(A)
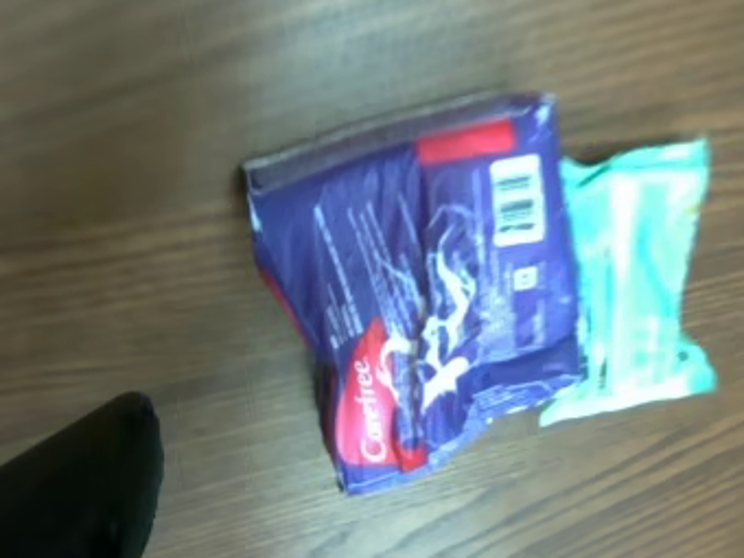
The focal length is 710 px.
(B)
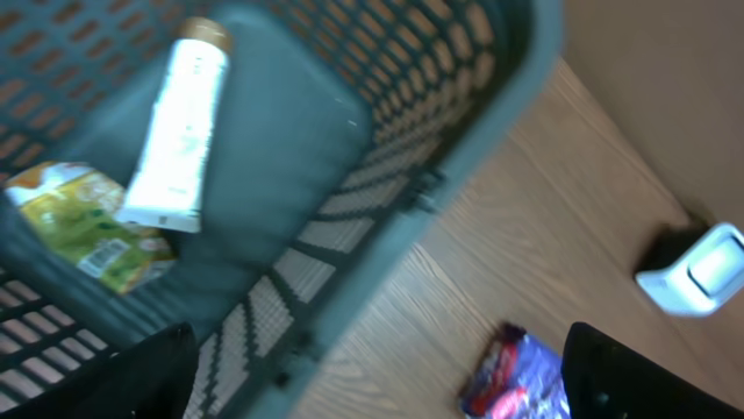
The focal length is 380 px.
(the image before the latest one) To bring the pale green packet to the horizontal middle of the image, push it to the left.
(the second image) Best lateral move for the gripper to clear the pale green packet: right.
